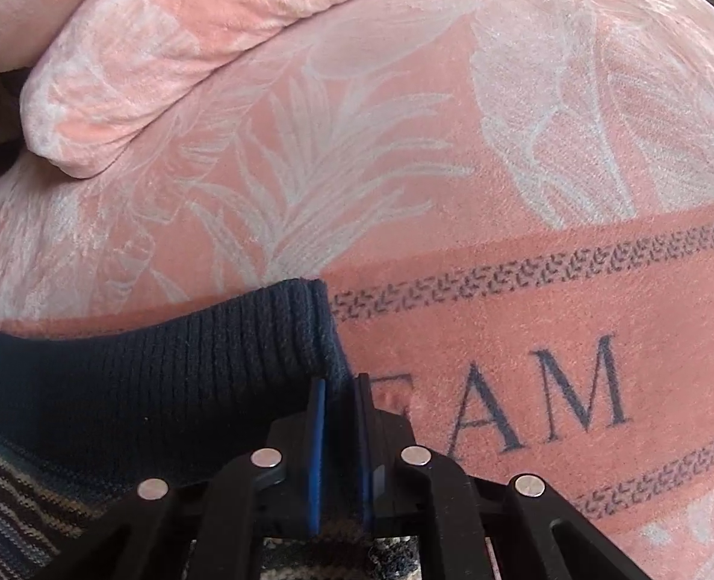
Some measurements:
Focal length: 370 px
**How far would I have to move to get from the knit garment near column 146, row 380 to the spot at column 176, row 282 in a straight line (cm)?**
8.0 centimetres

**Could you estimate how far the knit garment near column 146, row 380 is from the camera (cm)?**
14.4 centimetres

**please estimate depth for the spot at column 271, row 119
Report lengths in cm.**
23.5 centimetres

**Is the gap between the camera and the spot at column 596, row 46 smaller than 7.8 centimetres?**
no

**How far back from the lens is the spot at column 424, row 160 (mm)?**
190 millimetres

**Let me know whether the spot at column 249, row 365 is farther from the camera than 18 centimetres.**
no

